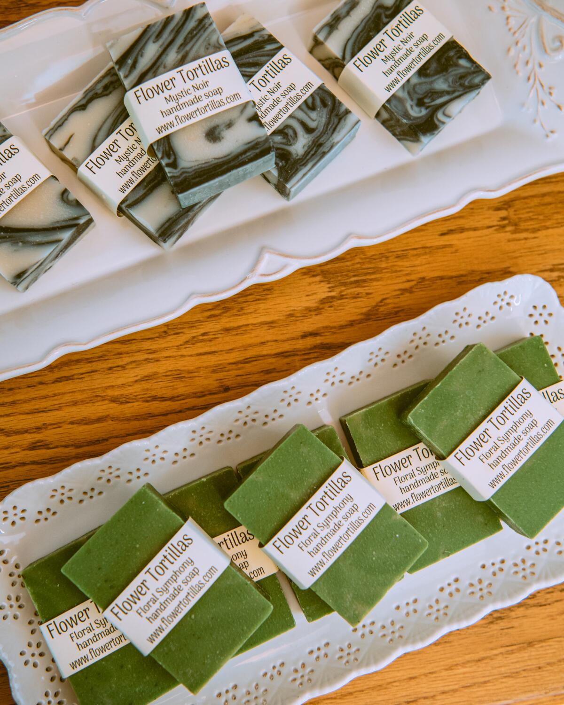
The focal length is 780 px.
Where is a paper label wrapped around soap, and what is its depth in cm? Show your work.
Location: (167, 588)
Endpoints: (126, 636), (211, 538)
Span in the image = √((211 - 126)² + (636 - 538)²) = 130 px
Physical span ≈ 6.0 cm
Distance from the camera = focal length × physical span / span in the image = 780 × 6.0 / 130 = 36.0 cm
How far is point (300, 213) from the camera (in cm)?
39.8
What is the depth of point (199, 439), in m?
0.39
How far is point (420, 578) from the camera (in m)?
0.40
